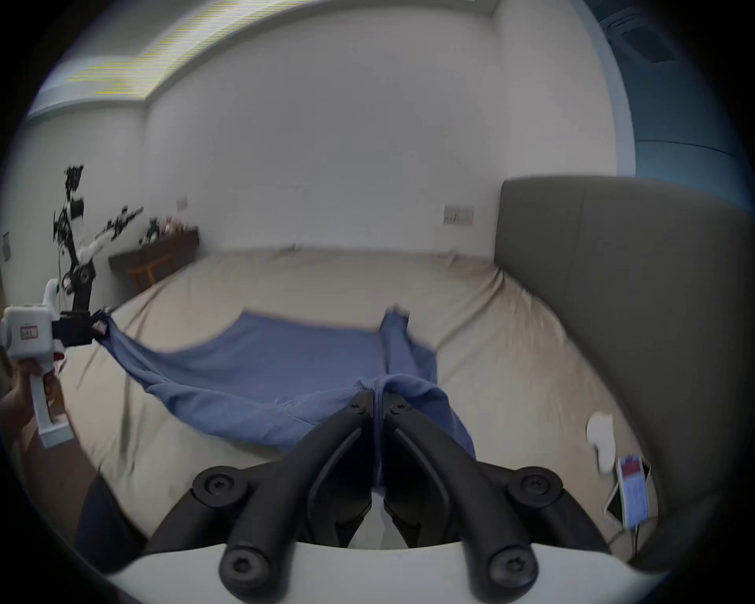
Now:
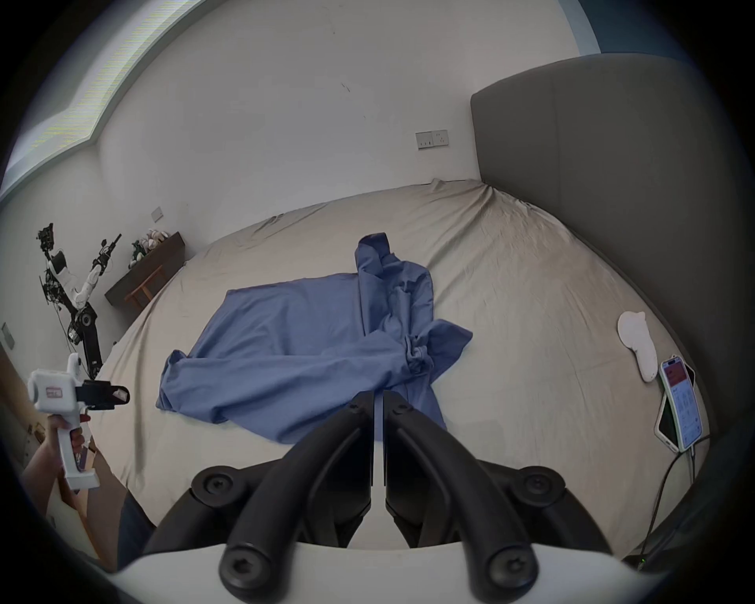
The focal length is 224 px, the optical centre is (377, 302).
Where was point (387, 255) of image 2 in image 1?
[405, 330]
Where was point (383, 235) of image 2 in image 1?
[408, 315]
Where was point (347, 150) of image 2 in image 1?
[379, 204]
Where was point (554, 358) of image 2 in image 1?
[527, 446]
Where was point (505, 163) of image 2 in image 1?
[520, 254]
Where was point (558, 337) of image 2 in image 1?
[534, 429]
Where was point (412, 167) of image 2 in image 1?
[434, 236]
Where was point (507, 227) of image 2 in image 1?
[510, 320]
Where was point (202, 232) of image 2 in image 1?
[219, 236]
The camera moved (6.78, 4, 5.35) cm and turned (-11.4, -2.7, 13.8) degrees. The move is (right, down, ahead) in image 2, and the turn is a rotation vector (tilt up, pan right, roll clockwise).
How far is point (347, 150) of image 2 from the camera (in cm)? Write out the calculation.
Same point in image 1: (379, 204)
Lens distortion: too large to triangulate
Estimated depth ~ 104.3 cm
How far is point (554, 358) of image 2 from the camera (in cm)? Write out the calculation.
Same point in image 1: (527, 446)
Lens distortion: too large to triangulate
Estimated depth ~ 23.6 cm
